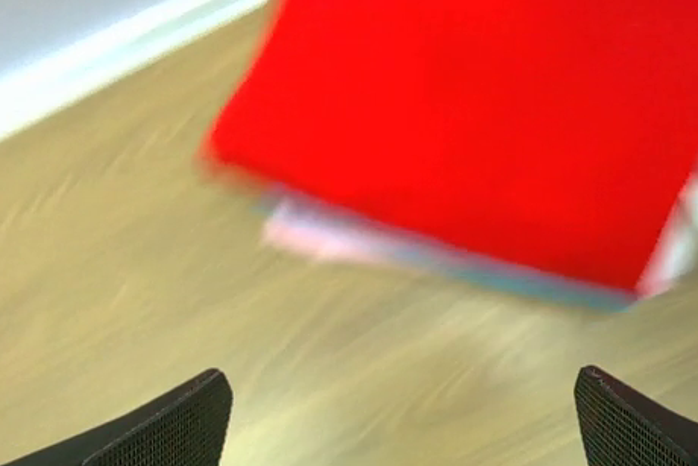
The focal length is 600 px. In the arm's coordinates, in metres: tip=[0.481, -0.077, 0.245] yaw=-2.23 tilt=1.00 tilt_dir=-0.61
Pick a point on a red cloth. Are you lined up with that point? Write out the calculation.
Red cloth: at (507, 99)
Spot straight below the gripper: (440, 381)
Gap right in the picture ≈ 0.040 m
Gap up in the picture ≈ 0.142 m
Picture right, in the arm's axes = (cos(yaw), sin(yaw)) = (cos(-2.23), sin(-2.23)) = (-0.612, -0.790)
Picture up, in the arm's axes = (-sin(yaw), cos(yaw)) = (0.790, -0.612)
Move = gap right × picture right + gap up × picture up = 0.040 × (-0.612, -0.790) + 0.142 × (0.790, -0.612) = (0.088, -0.119) m
New position = tip + move = (0.481, -0.077) + (0.088, -0.119) = (0.569, -0.196) m
Distance to move = √(0.088² + (-0.119)²) = 0.148 m
Lined up (within 0.02 m)? 0.148 ≥ 0.02, so no
